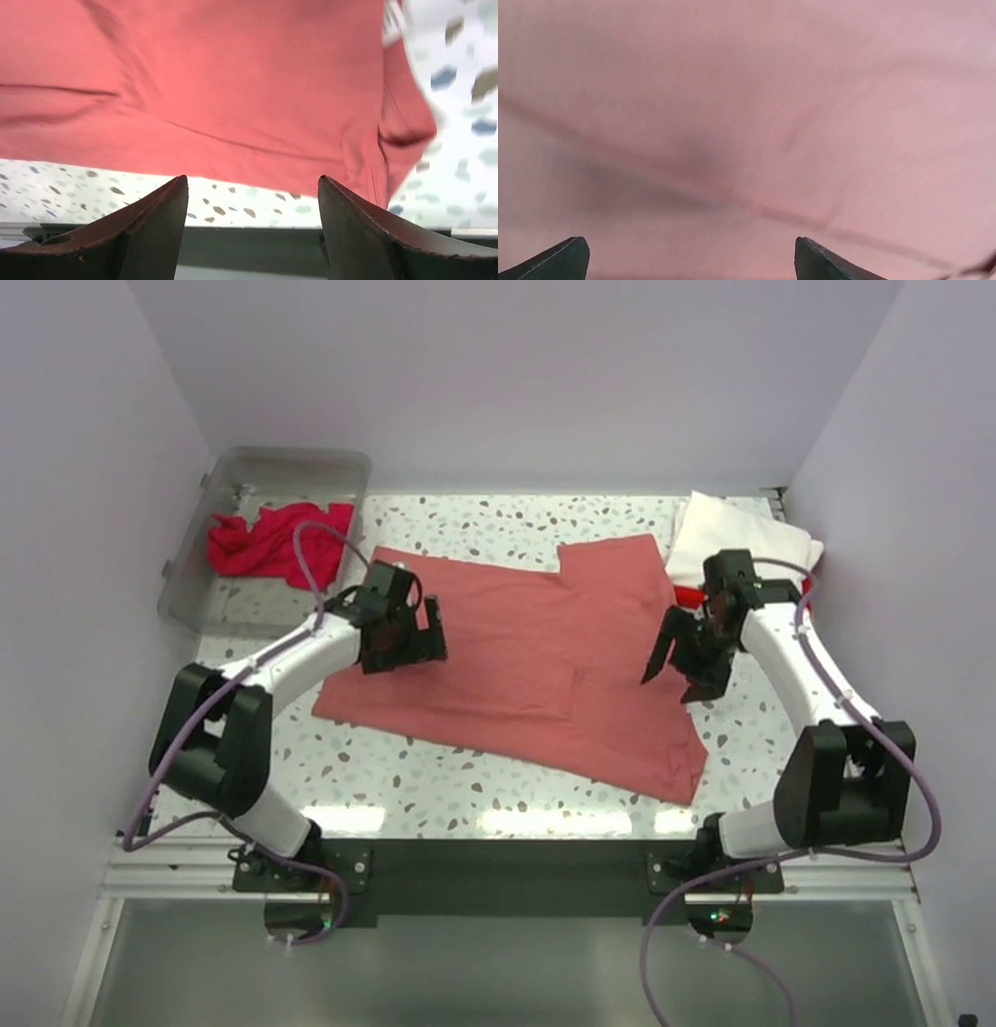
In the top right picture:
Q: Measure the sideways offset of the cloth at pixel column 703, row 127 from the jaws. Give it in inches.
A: Right: 0.2 inches
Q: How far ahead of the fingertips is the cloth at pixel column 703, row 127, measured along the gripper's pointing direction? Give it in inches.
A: 2.5 inches
